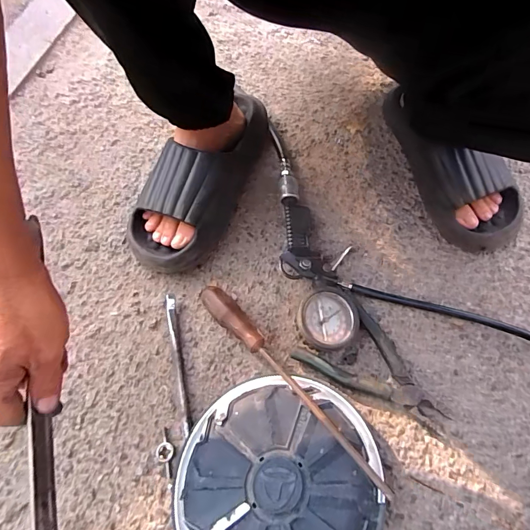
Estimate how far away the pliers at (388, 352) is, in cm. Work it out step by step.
Edges: (354, 303), (446, 417)
Actual size across the view ≈ 17.1 cm
Apparent size = √((446 − 354)² + (417 − 303)²) = 146 px
Focal length ≈ 390 px
Depth = focal length × actual size ÷ apparent size = 390 × 17.1 ÷ 146 = 45.7 cm
